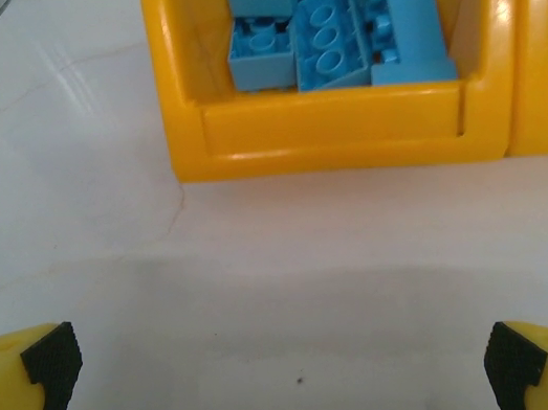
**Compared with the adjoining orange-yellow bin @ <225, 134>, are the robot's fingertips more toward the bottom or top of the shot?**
Bottom.

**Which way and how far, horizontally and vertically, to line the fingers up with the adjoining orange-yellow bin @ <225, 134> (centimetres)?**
left 1.9, then up 2.5

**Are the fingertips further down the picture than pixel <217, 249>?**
Yes.

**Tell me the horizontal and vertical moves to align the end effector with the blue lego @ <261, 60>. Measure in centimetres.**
left 0.8, then up 4.2

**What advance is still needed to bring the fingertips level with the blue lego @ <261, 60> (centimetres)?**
14.2

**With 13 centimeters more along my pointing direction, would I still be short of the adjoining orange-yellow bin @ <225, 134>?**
No.

